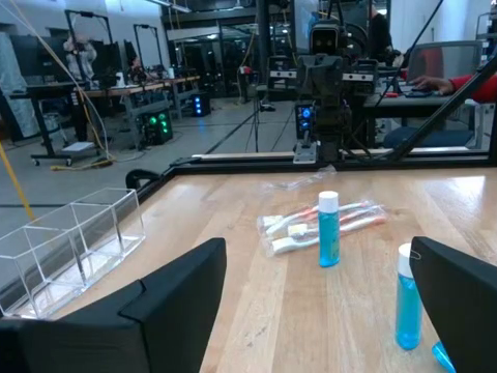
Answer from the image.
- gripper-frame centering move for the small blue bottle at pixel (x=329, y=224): 40 mm to the right / 114 mm down
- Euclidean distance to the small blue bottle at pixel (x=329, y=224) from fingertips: 281 mm
